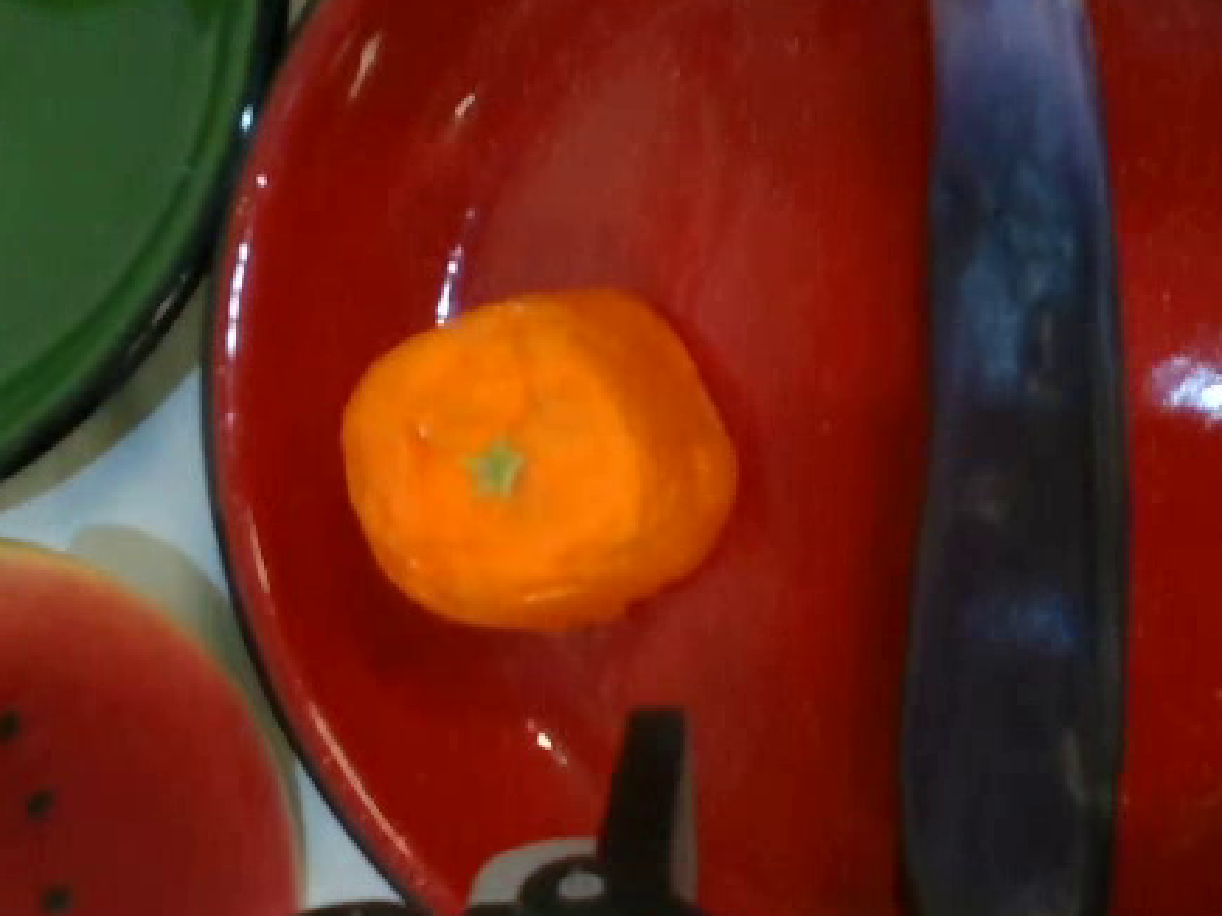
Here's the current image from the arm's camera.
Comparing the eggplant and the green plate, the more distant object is the green plate.
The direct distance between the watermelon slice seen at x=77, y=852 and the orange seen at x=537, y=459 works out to 10.7 cm.
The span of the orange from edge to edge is 6.6 cm.
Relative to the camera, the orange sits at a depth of 27.9 cm.
